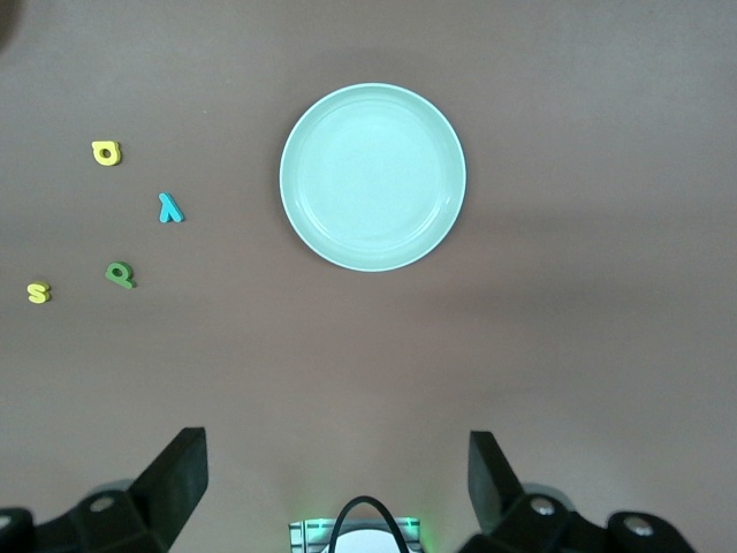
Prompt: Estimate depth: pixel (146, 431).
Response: Its depth is about 60.1 centimeters.

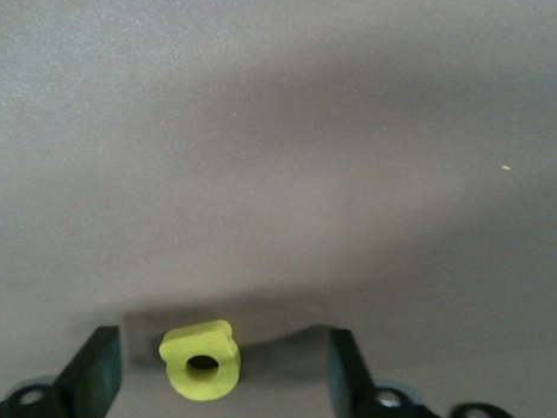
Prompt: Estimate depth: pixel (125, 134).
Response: Its depth is about 14.0 centimeters.

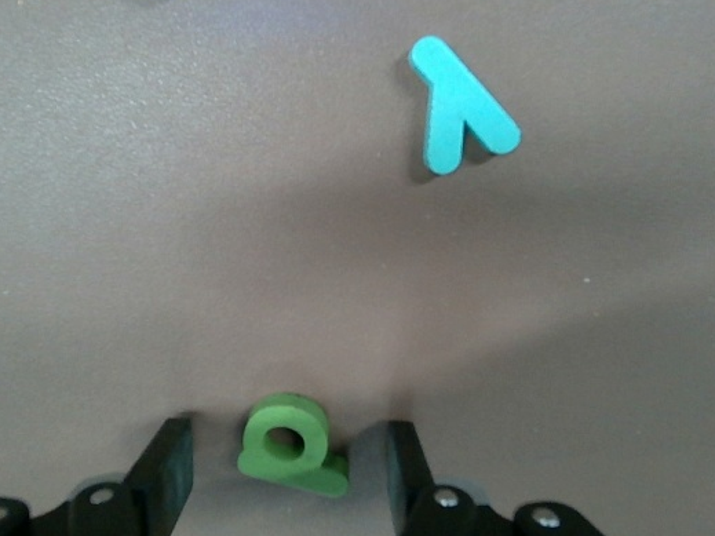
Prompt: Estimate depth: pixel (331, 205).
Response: Its depth is about 14.2 centimeters.

